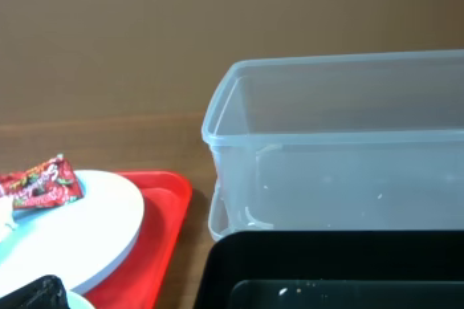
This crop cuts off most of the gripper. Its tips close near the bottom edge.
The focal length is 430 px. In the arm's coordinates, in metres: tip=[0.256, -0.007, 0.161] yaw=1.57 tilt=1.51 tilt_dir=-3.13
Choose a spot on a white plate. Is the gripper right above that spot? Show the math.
White plate: pixel (72, 240)
Going straight down, the gripper lands: below the image
Gap right in the image ≈ -0.191 m
Gap up in the image ≈ 0.222 m
Image right, in the arm's axes = (cos(yaw), sin(yaw)) = (cos(1.57), sin(1.57)) = (0.001, 1.000)
Image up, in the arm's axes = (-sin(yaw), cos(yaw)) = (-1.000, 0.001)
Move = gap right × image right + gap up × image up = -0.191 × (0.001, 1.000) + 0.222 × (-1.000, 0.001) = (-0.222, -0.191) m
Goal = tip + move = (0.256, -0.007) + (-0.222, -0.191) = (0.034, -0.198) m
Distance to move = √((-0.222)² + (-0.191)²) = 0.293 m
Lined up (within 0.02 m)? 0.293 ≥ 0.02, so no
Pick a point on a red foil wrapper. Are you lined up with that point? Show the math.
Red foil wrapper: pixel (43, 187)
Going straight down, the gripper lands: below the image
Gap right in the image ≈ -0.241 m
Gap up in the image ≈ 0.281 m
Image right, in the arm's axes = (cos(yaw), sin(yaw)) = (cos(1.57), sin(1.57)) = (0.001, 1.000)
Image up, in the arm's axes = (-sin(yaw), cos(yaw)) = (-1.000, 0.001)
Move = gap right × image right + gap up × image up = -0.241 × (0.001, 1.000) + 0.281 × (-1.000, 0.001) = (-0.281, -0.241) m
Goal = tip + move = (0.256, -0.007) + (-0.281, -0.241) = (-0.025, -0.248) m
Distance to move = √((-0.281)² + (-0.241)²) = 0.370 m
Lined up (within 0.02 m)? 0.370 ≥ 0.02, so no
